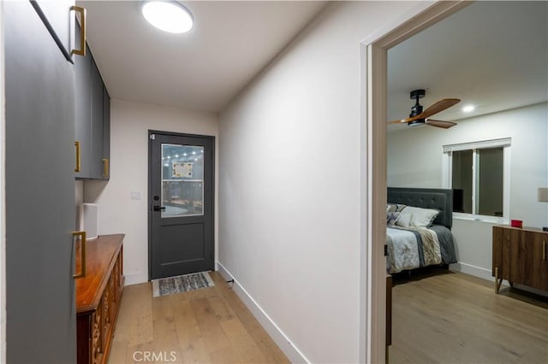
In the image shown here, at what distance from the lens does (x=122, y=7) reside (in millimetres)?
1485

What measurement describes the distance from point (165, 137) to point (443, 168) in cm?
459

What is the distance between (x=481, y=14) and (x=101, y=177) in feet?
11.5

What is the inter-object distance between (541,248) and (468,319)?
4.14 feet

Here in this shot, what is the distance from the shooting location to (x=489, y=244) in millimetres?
3604

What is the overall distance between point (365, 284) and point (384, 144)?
71cm

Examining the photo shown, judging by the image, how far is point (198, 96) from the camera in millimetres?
2984

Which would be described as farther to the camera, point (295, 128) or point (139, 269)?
point (139, 269)

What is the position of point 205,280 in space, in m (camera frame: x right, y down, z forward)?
(-0.96, 1.37, 3.35)

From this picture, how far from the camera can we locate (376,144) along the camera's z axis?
1.20 m

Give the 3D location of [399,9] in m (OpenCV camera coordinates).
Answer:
(0.56, -0.77, 1.08)

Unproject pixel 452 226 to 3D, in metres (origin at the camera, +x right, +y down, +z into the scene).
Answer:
(3.01, 0.74, 4.08)

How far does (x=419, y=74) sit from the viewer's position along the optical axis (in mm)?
2436

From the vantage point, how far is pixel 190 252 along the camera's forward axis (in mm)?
3592

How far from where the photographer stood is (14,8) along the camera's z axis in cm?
51

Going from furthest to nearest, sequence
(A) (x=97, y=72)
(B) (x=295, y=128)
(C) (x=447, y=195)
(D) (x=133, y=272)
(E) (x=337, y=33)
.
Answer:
1. (C) (x=447, y=195)
2. (D) (x=133, y=272)
3. (A) (x=97, y=72)
4. (B) (x=295, y=128)
5. (E) (x=337, y=33)

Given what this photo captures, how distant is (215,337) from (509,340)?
262 cm

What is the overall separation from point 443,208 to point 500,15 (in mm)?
3339

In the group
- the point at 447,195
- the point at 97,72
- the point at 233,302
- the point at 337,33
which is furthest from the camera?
the point at 447,195

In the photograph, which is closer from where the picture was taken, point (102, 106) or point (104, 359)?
point (104, 359)

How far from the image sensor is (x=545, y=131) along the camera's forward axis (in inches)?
121

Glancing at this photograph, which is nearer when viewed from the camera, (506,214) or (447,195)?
(506,214)

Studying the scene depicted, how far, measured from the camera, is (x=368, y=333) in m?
1.21
